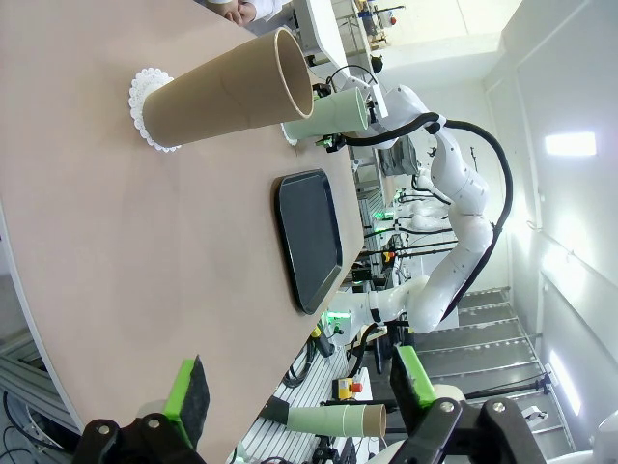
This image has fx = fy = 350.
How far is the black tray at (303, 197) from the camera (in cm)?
73.1
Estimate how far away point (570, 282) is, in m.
2.894
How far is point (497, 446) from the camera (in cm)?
6.9
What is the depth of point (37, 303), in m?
0.192
